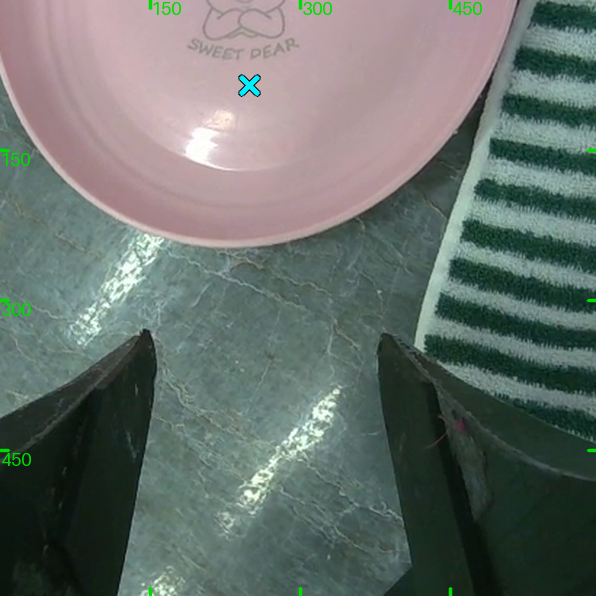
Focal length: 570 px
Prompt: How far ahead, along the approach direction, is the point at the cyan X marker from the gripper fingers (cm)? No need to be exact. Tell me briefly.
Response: 12 centimeters.

